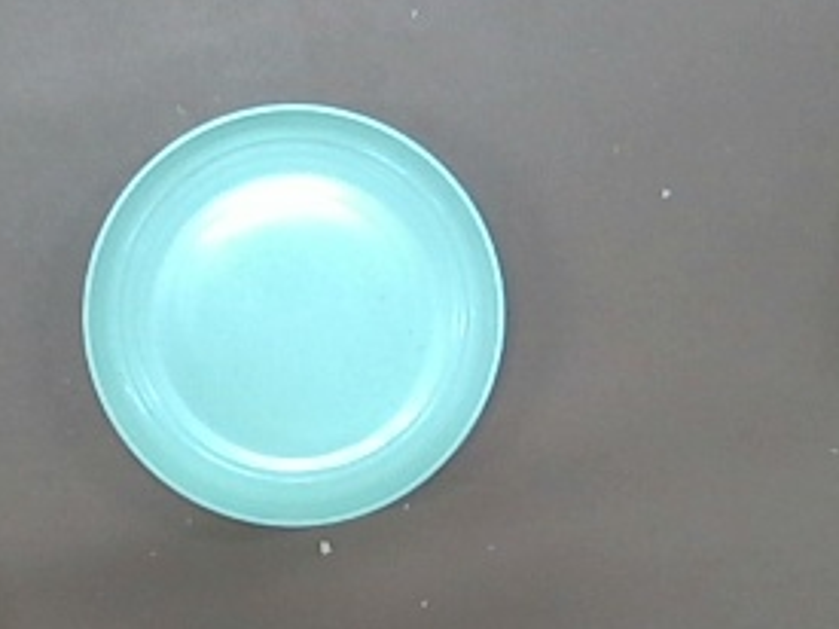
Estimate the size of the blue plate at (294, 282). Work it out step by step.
Actual size ≈ 19.8 cm
Edges: (294, 108), (294, 523)
Apparent size = 523 − 108 = 415 px
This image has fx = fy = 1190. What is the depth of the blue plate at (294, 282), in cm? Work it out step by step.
Depth = focal length × actual size ÷ apparent size = 1190 × 19.8 ÷ 415 = 56.8 cm
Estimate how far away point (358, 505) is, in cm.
57.8
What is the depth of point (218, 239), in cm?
57.0
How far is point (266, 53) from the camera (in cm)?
56.5
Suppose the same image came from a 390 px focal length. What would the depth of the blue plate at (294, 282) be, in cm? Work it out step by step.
Depth = focal length × actual size ÷ apparent size = 390 × 19.8 ÷ 415 = 18.6 cm
